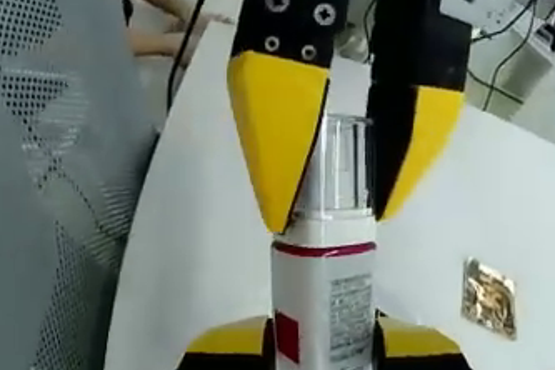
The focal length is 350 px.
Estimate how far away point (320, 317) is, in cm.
9.8
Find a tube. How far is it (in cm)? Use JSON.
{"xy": [324, 255], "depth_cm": 9.9}
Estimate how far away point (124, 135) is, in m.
0.212
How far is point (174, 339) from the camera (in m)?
0.153
